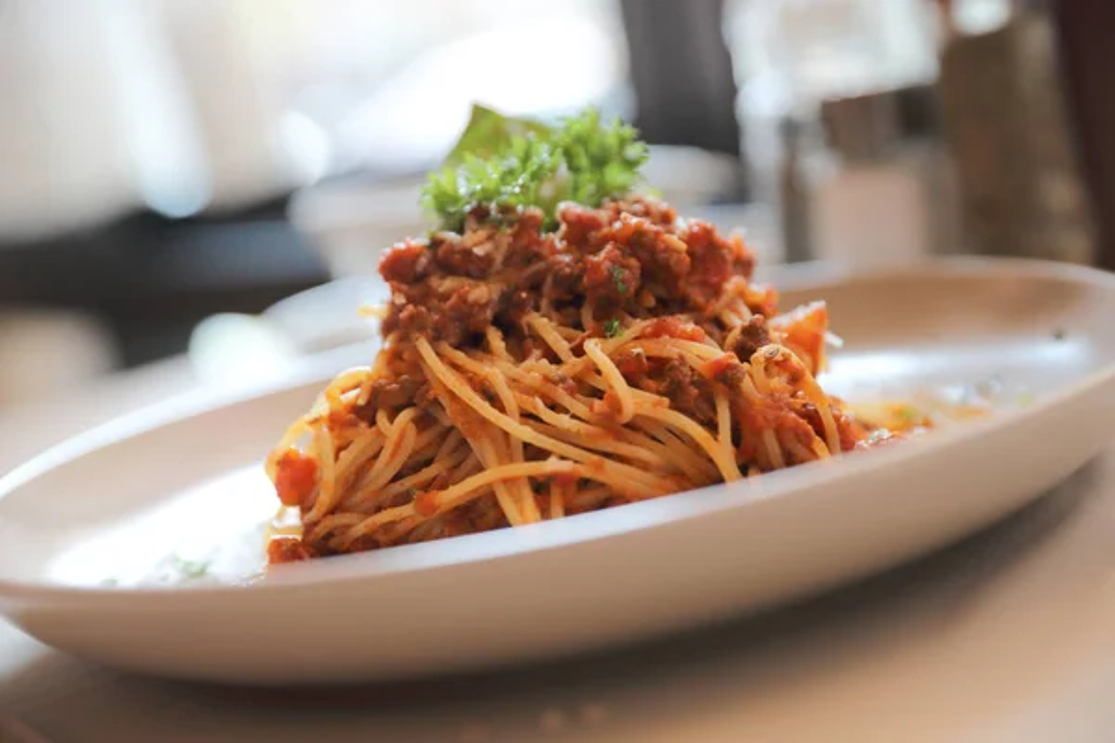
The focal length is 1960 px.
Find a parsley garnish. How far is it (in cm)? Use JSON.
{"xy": [534, 166], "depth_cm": 44.5}
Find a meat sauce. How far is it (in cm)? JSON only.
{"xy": [562, 270], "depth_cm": 43.1}
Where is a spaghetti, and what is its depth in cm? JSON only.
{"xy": [558, 383], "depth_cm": 42.2}
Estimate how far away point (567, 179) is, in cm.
45.7
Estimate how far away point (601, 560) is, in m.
0.322
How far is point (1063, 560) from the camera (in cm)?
36.2
